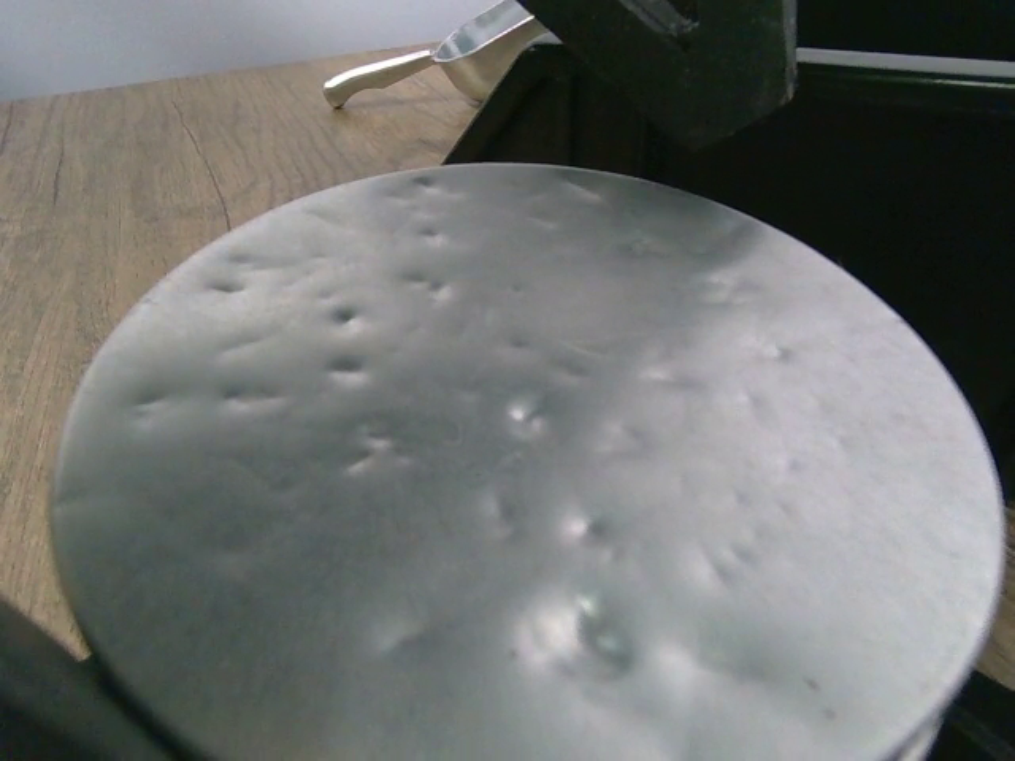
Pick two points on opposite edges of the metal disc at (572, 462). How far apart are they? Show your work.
Real span ≈ 8.3 cm
Opposite edges: (59, 462), (990, 462)
Apparent span = 990 − 59 = 931 px
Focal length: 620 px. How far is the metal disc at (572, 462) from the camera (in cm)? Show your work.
Distance = focal length × real span ÷ apparent span = 620 × 8.3 ÷ 931 = 5.5 cm
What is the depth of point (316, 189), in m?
0.264
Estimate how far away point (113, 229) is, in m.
0.242
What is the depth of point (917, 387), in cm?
6.1
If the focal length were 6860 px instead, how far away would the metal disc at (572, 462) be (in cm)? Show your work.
Distance = focal length × real span ÷ apparent span = 6860 × 8.3 ÷ 931 = 61.2 cm
